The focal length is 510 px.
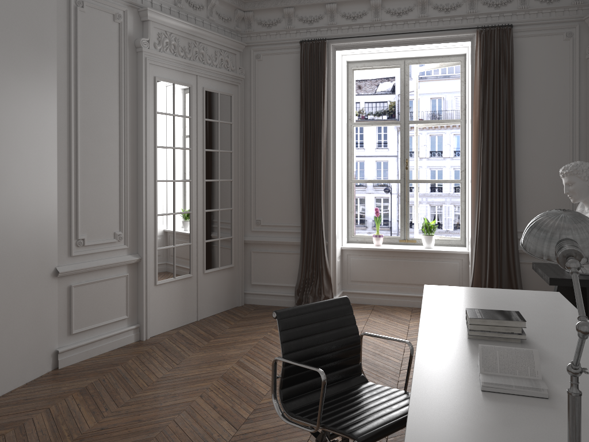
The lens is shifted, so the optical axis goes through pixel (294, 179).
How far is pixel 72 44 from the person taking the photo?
13.8 feet

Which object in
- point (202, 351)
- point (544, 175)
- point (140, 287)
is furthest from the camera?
point (544, 175)

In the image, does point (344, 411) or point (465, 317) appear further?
point (465, 317)

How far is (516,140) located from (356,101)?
13.9 feet

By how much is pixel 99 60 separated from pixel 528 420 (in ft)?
13.6

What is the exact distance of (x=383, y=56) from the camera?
6207 mm

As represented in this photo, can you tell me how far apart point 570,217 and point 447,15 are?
4615 mm

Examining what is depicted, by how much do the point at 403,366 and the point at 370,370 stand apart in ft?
0.95

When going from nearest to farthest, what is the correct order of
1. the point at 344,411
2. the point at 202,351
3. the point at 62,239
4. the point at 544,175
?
the point at 344,411 → the point at 62,239 → the point at 202,351 → the point at 544,175

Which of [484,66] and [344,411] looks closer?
[344,411]

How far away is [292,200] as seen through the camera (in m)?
6.05

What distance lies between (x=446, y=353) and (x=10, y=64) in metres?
3.46

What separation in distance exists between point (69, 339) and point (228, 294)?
2.02 meters

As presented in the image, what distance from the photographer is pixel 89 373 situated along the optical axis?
13.1ft

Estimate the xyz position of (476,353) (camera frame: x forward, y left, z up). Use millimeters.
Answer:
(2283, -818, -778)

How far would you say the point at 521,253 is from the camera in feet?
17.6

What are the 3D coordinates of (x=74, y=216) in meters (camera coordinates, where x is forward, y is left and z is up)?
(4.25, 1.84, -0.31)

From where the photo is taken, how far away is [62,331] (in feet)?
13.6

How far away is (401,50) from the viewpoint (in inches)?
237

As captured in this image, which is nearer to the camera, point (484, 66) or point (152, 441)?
point (152, 441)

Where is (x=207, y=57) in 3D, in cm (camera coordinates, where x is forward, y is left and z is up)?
(558, 95, 134)

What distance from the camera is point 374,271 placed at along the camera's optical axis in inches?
242

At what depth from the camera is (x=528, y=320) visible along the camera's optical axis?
2805 millimetres
